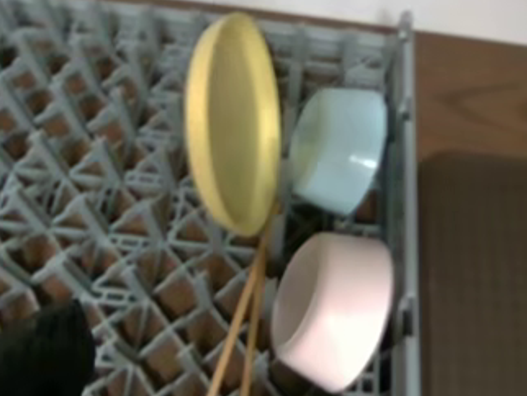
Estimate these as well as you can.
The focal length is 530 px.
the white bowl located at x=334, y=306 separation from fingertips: 27.9 centimetres.
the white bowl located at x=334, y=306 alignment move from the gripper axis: Right by 0.9 centimetres, down by 18.8 centimetres.
